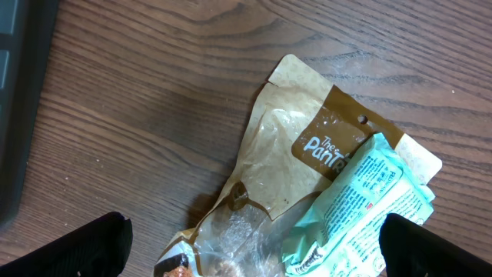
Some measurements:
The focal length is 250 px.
Is the brown snack pouch at (x=308, y=154) left or right of the gripper, and by how much? Right: 4.7 cm.
how far sideways is the teal packet at (x=369, y=208) from the tool tip Right: 8.6 cm.
Moving forward 3 cm along where it's aimed, does the hand stay short of the teal packet at (x=369, y=208)? (yes/no) Yes.
Estimate the camera's range to the brown snack pouch at (x=308, y=154). About 18.7 cm.
